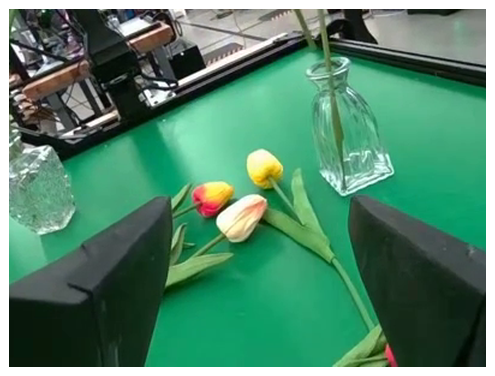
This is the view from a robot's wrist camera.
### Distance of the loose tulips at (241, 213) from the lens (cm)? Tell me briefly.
About 33.7 cm from the camera.

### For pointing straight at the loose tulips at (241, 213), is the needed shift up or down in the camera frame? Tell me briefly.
Shift down.

